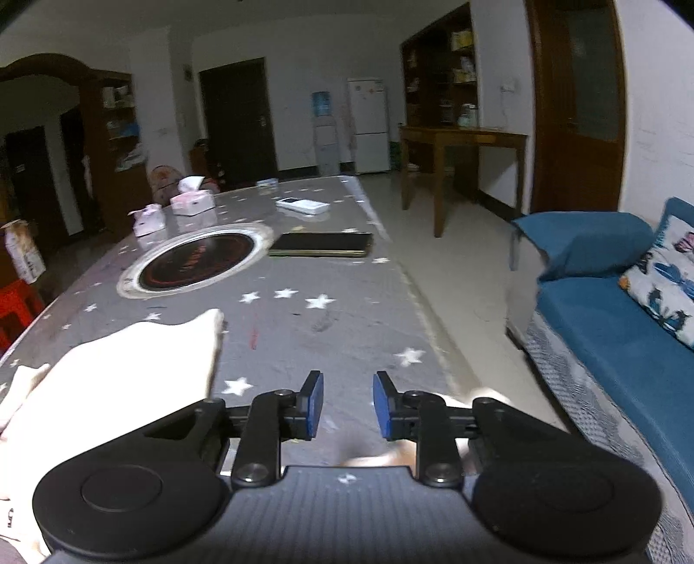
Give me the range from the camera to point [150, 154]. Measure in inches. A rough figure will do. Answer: The z-distance from the camera to point [150, 154] is 133 inches.
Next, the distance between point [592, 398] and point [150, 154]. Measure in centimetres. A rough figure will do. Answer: As the crow flies, point [592, 398] to point [150, 154] is 479 centimetres.
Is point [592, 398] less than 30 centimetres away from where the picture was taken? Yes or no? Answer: No
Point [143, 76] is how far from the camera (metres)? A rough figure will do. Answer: The estimated depth of point [143, 76] from the camera is 2.80 metres.
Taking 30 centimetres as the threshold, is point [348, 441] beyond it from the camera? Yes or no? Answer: No
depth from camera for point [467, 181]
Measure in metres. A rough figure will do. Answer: Point [467, 181] lies at roughly 3.01 metres from the camera.
